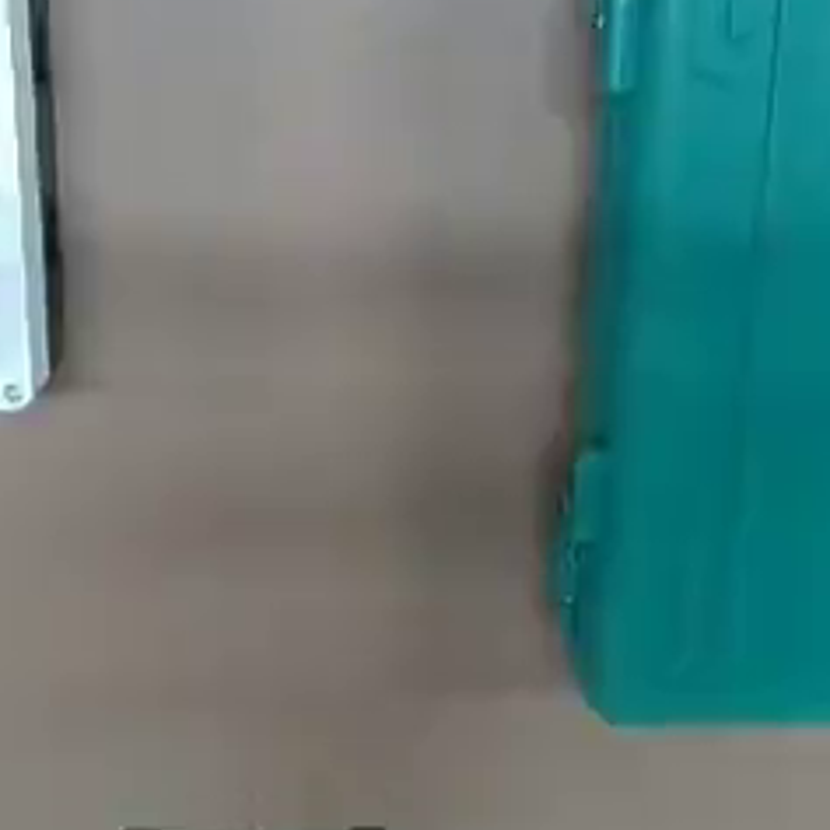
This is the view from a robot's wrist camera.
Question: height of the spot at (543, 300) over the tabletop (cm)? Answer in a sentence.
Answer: The spot at (543, 300) is 0.0 cm above the tabletop.

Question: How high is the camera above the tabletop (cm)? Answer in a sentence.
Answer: The camera is 52.2 cm above the tabletop.

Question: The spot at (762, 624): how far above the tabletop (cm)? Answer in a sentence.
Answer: Relative to the tabletop, the height of the spot at (762, 624) is 7.6 cm.

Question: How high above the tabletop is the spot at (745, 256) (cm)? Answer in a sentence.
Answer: Relative to the tabletop, the height of the spot at (745, 256) is 7.5 cm.

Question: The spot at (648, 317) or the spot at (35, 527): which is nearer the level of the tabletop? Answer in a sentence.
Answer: Of the spot at (648, 317) and the spot at (35, 527), the spot at (35, 527) is lower.

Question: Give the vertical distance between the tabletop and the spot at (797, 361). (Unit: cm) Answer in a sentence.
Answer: Measured up from the tabletop, the spot at (797, 361) is at 7.6 cm.

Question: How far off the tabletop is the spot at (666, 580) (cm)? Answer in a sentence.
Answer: Relative to the tabletop, the height of the spot at (666, 580) is 7.6 cm.

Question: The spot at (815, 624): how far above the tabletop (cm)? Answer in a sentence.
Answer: The spot at (815, 624) is 7.6 cm above the tabletop.

